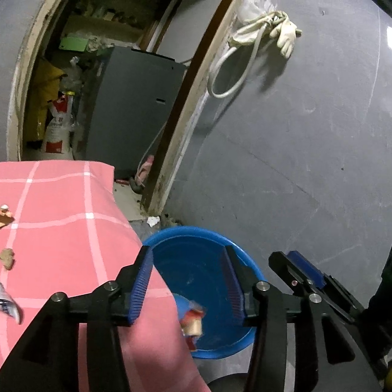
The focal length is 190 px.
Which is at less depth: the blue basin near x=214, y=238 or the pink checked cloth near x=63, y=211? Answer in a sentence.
It looks like the pink checked cloth is nearer.
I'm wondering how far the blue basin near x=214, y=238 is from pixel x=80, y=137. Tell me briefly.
Approximately 111.2 centimeters.
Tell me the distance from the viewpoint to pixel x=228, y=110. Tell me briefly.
Roughly 76.4 centimeters.
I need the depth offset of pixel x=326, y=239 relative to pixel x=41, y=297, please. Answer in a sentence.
My estimate is 39.5 centimeters.
